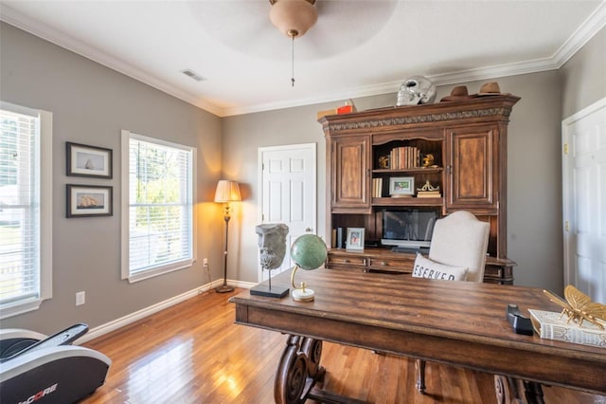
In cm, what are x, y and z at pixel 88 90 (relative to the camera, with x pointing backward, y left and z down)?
(-259, 203, -105)

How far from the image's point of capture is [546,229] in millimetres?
2801

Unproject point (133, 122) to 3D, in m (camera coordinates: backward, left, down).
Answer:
(-3.01, 1.86, -0.87)

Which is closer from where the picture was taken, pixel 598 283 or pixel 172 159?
pixel 598 283

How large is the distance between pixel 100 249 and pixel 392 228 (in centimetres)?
307

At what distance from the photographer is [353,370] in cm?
211

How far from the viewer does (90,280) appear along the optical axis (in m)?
2.60

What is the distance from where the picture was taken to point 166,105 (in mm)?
3383

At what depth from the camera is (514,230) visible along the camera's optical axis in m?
2.91

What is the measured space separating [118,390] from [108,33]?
2.79 meters

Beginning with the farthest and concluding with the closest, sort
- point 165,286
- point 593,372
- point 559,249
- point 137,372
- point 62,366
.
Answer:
point 165,286, point 559,249, point 137,372, point 62,366, point 593,372

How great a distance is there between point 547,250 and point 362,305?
8.81ft

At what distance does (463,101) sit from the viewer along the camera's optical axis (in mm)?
2631

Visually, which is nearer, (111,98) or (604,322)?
(604,322)

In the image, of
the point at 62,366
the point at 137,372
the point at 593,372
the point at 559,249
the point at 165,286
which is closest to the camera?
the point at 593,372

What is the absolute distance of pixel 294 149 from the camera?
3.85 m

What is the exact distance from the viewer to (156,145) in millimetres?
3309

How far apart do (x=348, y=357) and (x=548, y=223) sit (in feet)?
7.98

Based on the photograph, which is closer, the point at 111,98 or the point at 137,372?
the point at 137,372

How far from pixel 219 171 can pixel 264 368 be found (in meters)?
2.97

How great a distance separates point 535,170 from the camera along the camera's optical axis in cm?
283

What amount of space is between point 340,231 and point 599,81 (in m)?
2.56

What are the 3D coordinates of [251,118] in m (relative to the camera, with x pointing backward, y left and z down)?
(-4.14, 0.78, -1.27)
